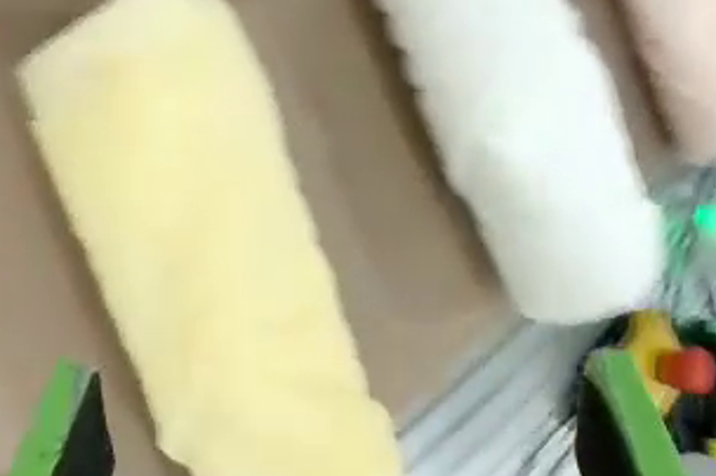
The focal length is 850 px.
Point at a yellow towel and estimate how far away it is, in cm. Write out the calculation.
Position in the image: (203, 248)
Edges: (114, 322), (319, 238)
Span in pixels = √((319 − 114)² + (322 − 238)²) = 222 px
True span ≈ 7.8 cm
Depth = focal length × true span / span in pixels = 850 × 7.8 / 222 = 29.9 cm
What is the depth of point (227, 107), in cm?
27.6
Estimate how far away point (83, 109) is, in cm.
26.4
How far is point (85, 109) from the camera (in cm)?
26.4
